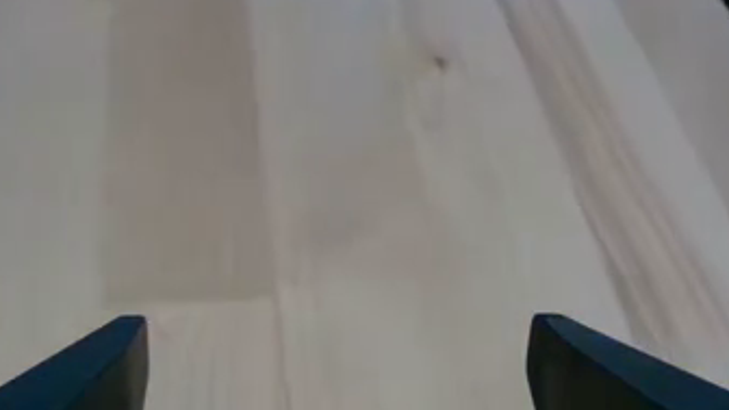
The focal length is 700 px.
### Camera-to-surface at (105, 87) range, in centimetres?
21.8 cm.

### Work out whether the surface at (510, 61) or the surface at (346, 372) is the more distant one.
The surface at (510, 61).

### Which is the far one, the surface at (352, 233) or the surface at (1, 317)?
The surface at (352, 233).

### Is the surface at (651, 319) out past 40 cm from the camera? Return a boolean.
False

